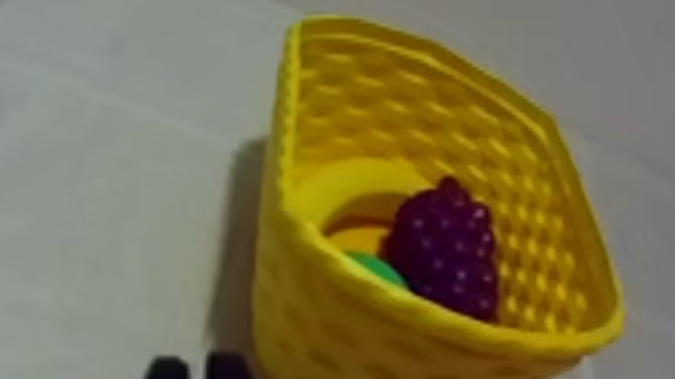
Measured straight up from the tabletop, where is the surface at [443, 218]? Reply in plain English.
Its height is 4.7 cm.
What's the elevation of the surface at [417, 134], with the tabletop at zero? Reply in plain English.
It's 4.6 cm up.
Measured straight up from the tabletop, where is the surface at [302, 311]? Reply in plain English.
It's 6.4 cm up.
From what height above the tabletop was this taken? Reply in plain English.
It's 28.9 cm up.
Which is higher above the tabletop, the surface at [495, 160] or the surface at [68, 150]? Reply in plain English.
It's the surface at [495, 160].
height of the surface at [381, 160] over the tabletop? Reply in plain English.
It's 2.9 cm up.
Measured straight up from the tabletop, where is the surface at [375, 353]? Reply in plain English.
Its height is 6.7 cm.
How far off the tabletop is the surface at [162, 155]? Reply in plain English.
Its height is 0.0 cm.
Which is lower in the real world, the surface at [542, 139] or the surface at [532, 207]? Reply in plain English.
It's the surface at [532, 207].
